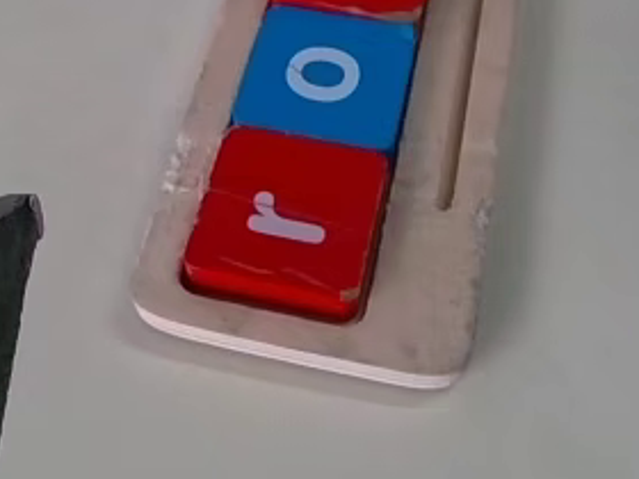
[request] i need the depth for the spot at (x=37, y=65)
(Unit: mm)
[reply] 185
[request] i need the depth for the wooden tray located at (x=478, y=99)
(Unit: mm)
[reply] 177
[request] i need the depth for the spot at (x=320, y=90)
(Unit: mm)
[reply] 171
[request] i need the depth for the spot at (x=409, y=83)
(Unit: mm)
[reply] 177
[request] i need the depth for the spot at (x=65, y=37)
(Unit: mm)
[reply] 189
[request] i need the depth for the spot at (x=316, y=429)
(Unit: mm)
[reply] 152
